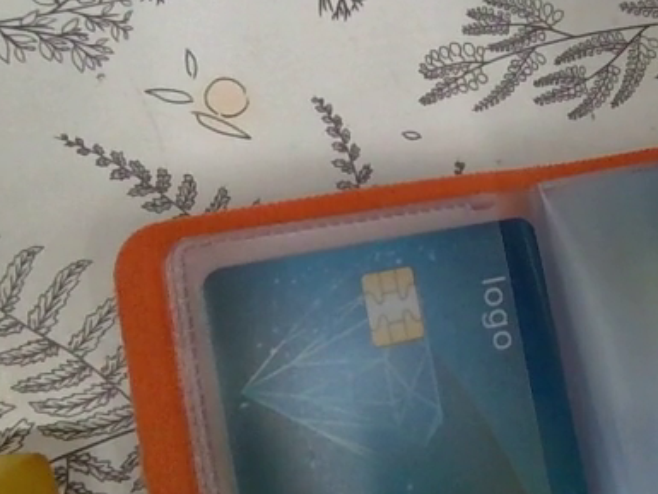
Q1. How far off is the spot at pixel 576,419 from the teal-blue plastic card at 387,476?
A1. Approximately 3.4 cm.

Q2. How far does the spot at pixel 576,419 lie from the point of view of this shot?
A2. Approximately 10.7 cm.

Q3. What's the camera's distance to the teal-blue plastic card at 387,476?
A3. Approximately 10.0 cm.

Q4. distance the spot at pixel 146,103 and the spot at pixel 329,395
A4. Approximately 5.9 cm.

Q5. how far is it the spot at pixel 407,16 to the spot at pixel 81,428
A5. Approximately 9.2 cm.

